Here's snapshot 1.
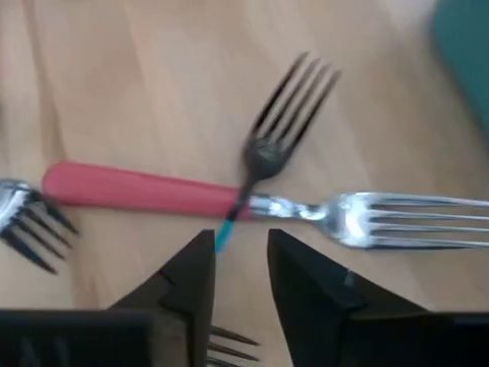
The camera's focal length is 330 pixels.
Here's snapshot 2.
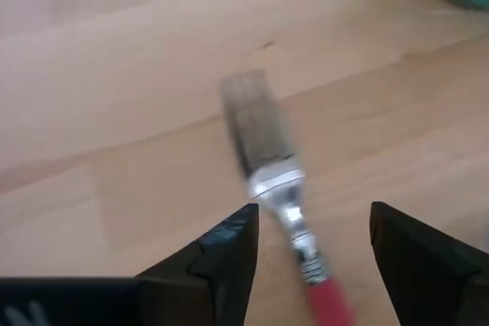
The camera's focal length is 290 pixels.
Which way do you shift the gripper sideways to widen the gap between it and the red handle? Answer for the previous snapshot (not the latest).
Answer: right
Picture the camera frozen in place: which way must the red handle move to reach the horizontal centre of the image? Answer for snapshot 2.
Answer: left
